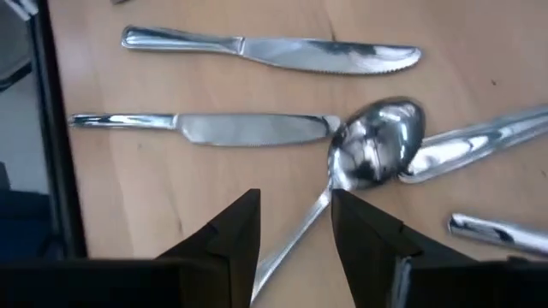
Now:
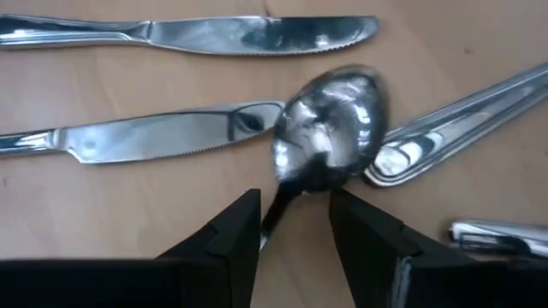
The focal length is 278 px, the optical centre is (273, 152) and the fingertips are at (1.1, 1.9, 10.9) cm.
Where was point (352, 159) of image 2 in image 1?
[392, 167]
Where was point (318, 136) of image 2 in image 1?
[367, 148]
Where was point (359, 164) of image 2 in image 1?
[396, 171]
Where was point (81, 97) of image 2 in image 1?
[190, 92]
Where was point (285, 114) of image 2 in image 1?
[346, 129]
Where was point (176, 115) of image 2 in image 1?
[260, 115]
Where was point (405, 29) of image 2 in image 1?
[444, 58]
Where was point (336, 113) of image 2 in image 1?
[384, 132]
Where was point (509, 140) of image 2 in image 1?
[511, 160]
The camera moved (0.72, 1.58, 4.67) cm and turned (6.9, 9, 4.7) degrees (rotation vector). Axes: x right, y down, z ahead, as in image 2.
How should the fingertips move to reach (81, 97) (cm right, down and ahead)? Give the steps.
Same point in image 1: (190, 92)
Lens distortion: small
Corrected for the turn = (190, 92) rotated by (-6.9, -9, -4.7) degrees = (138, 133)
Shift in x = 138 - 81 = 57 px
Pixels from centre = 138 - 273 = -135 px
Depth = (focal length × move right - pixels from centre × move ahead) / shift = (278 × 0.72 - (-135) × 4.67) / 57 = (200.16 - (-630.45)) / 57 = 830.61 / 57 = 14.6 cm
Right of the camera = (x - centre x) × depth / focal length = (81 - 273) × 14.6 / 278 = -10.1 cm
Down from the camera = (y - centre y) × depth / focal length = (97 - 152) × 14.6 / 278 = -2.9 cm
Offset = (right, down, depth) - fingertips = (-10.1, -2.9, 14.6) - (1.1, 1.9, 10.9) = (-11.2, -4.8, 3.7) cm
Between the fingers? no
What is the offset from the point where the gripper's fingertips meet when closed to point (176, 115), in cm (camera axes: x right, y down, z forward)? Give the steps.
Same point in image 1: (260, 115)
Lens distortion: small
Corrected for the turn = (260, 115) rotated by (-6.9, -9, -4.7) degrees = (214, 151)
Shift in x = 214 - 176 = 38 px
Pixels from centre = 214 - 273 = -59 px
Depth = (focal length × move right - pixels from centre × move ahead) / shift = (278 × 0.72 - (-59) × 4.67) / 38 = (200.16 - (-275.53)) / 38 = 475.69 / 38 = 12.5 cm
Right of the camera = (x - centre x) × depth / focal length = (176 - 273) × 12.5 / 278 = -4.4 cm
Down from the camera = (y - centre y) × depth / focal length = (115 - 152) × 12.5 / 278 = -1.7 cm
Offset = (right, down, depth) - fingertips = (-4.4, -1.7, 12.5) - (1.1, 1.9, 10.9) = (-5.5, -3.6, 1.6) cm
Between the fingers? no
